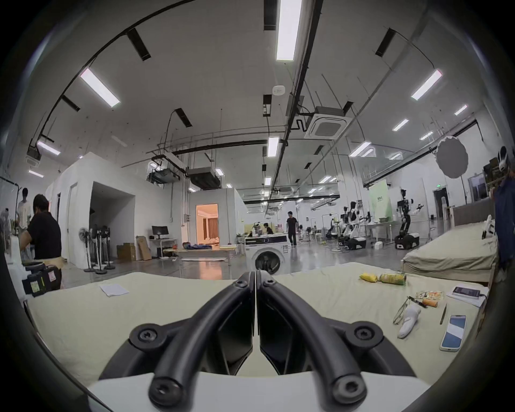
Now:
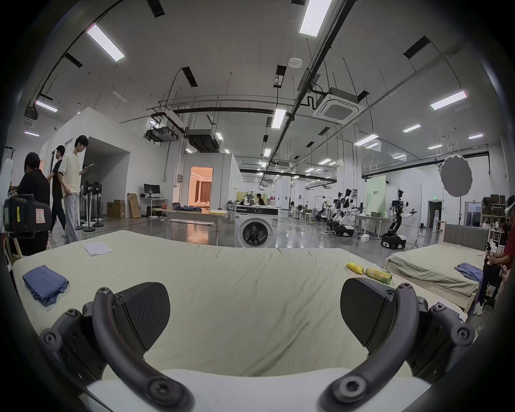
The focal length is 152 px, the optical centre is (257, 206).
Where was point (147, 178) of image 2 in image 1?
[154, 220]
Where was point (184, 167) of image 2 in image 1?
[189, 206]
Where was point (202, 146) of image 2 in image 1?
[205, 184]
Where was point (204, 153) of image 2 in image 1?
[207, 190]
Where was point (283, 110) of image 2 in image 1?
[276, 138]
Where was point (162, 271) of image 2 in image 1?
[183, 306]
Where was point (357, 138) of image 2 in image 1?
[351, 149]
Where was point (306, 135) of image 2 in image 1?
[302, 157]
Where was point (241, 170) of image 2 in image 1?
[245, 202]
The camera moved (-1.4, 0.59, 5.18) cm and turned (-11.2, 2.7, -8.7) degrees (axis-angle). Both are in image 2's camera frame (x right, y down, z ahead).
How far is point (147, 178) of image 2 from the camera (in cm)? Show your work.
In image 1: (154, 220)
Lens distortion: too large to triangulate
Depth ≈ 507.0 cm
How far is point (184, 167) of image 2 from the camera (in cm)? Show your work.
In image 1: (189, 206)
Lens distortion: too large to triangulate
Depth ≈ 666.3 cm
